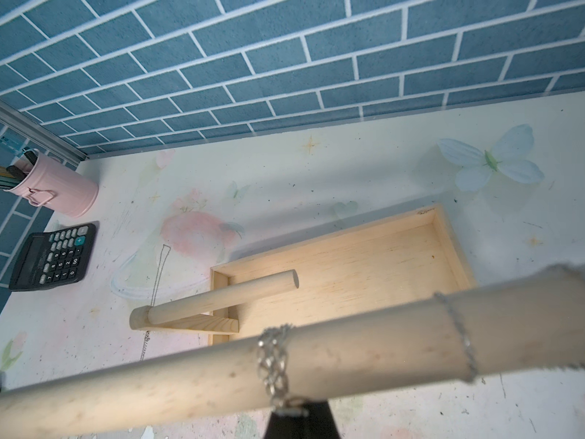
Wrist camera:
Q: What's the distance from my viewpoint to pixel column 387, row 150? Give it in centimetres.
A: 37.4 centimetres
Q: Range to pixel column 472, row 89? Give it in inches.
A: 14.3 inches
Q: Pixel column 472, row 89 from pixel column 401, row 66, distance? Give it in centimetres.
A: 11.4 centimetres
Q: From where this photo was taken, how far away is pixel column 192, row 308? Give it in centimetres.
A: 20.6 centimetres
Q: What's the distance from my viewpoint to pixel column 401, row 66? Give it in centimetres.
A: 35.2 centimetres
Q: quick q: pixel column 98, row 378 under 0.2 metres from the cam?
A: Yep
